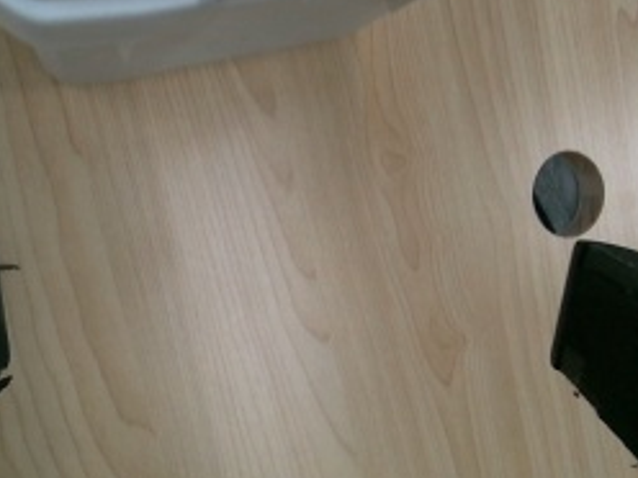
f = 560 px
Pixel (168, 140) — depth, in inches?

Around 10.0 in.

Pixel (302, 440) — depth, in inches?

Around 11.4 in.

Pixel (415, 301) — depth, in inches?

Around 12.2 in.

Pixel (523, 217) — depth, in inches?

Around 13.1 in.

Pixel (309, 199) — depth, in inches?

Around 11.1 in.

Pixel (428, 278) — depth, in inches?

Around 12.3 in.

